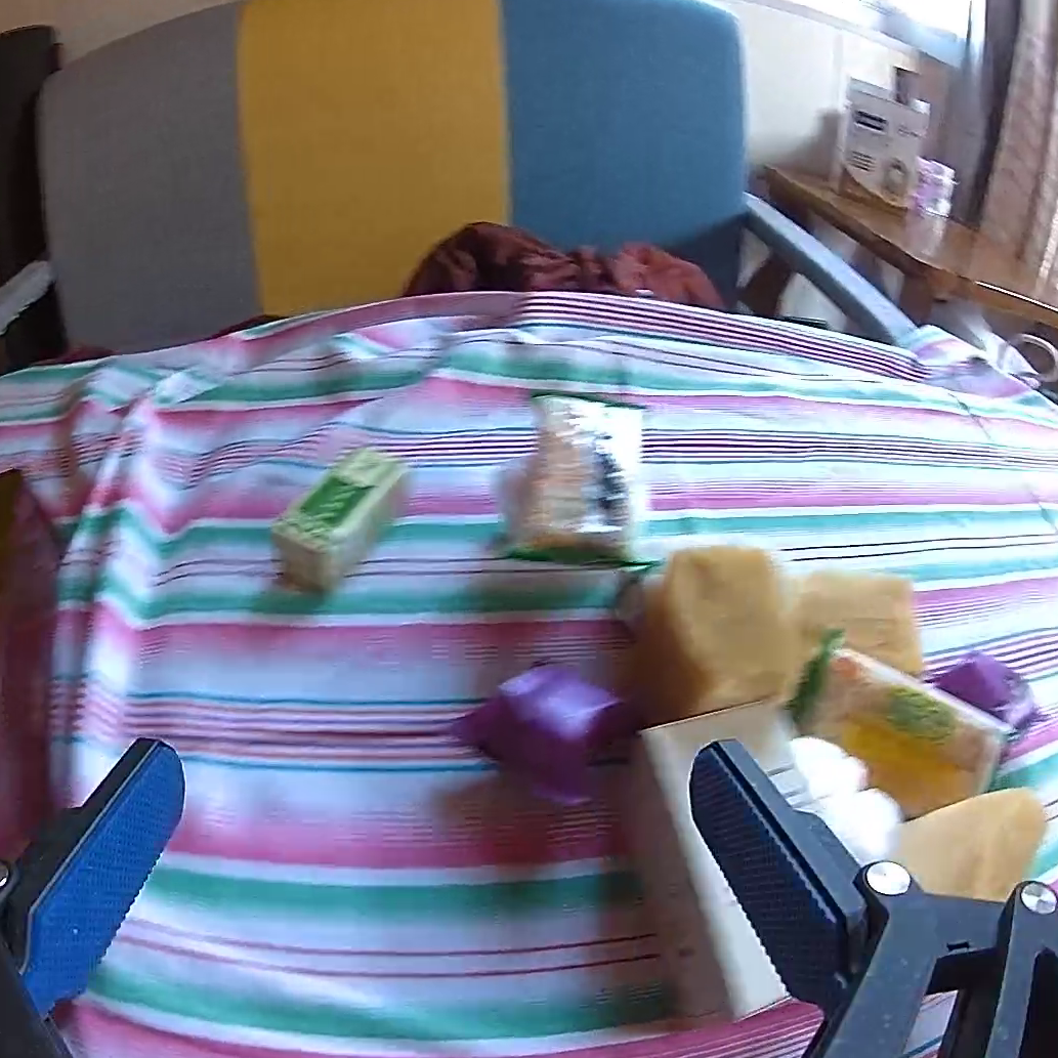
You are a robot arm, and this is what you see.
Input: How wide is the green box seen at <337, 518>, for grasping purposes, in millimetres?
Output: 40
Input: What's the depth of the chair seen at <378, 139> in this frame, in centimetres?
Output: 75
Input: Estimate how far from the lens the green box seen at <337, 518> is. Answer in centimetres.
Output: 29
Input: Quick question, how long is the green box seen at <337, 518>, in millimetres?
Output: 81
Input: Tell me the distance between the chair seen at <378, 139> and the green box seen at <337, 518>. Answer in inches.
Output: 29
